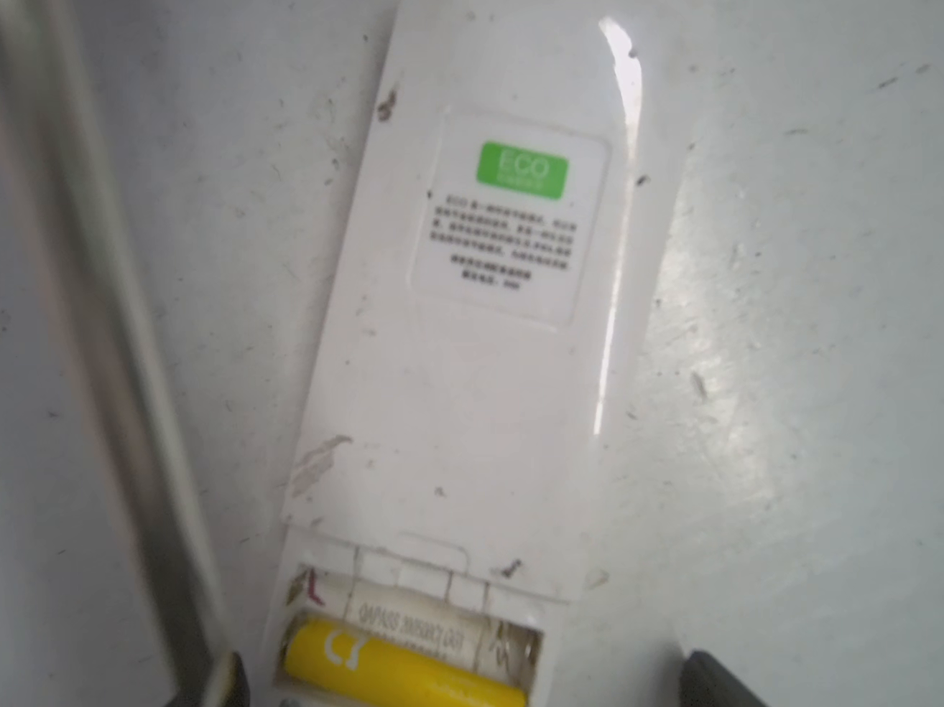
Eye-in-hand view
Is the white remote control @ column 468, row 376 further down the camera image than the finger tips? no
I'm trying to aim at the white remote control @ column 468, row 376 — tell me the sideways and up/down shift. right 0.3 cm, then up 5.2 cm
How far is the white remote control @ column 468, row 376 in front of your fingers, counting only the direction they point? about 1.9 cm
